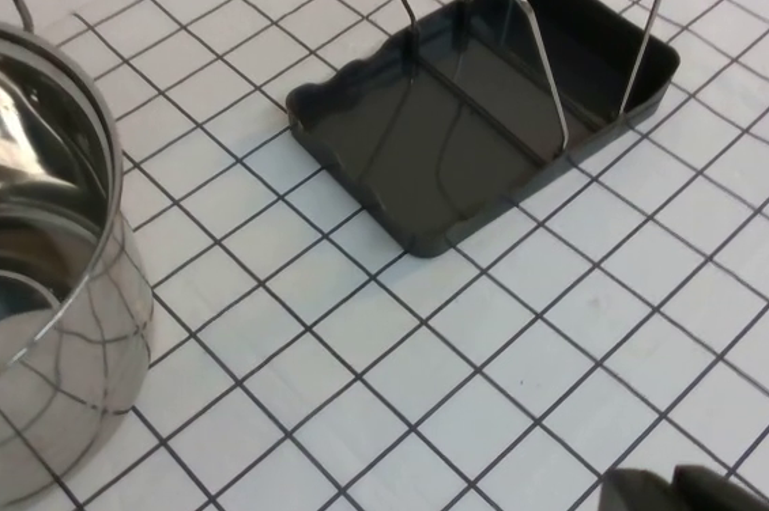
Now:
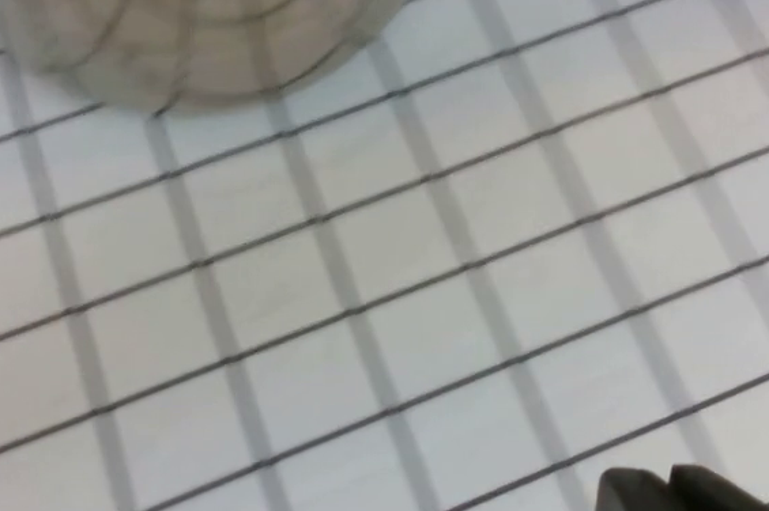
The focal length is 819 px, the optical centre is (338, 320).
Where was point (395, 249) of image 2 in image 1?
out of view
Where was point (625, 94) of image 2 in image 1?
[335, 387]
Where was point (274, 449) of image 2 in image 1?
out of view
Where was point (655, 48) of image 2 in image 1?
[346, 344]
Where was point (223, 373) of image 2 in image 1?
out of view
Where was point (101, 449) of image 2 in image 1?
out of view
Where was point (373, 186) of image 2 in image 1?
out of view
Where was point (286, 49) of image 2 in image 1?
[57, 452]
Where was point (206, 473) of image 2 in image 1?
out of view
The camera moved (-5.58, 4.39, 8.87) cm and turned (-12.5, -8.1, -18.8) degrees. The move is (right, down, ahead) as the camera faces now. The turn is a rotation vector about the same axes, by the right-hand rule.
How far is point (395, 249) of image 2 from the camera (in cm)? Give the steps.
In image 1: out of view, so can't triangulate
Depth ≈ 32.5 cm
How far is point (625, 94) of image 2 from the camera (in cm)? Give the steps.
In image 1: (335, 387)
Lens distortion: small
Corrected for the turn = (335, 387) rotated by (12.5, 8.1, 18.8) degrees = (458, 225)
Parallax in x = 458 - 625 = -167 px
Pixels from centre = 458 - 338 = 120 px
Depth = (focal length × move right - pixels from centre × move ahead) / parallax = (819 × (-5.58) - 120 × 8.87) / (-167) = (-4570.02 - 1064.4) / (-167) = -5634.42 / (-167) = 33.7 cm
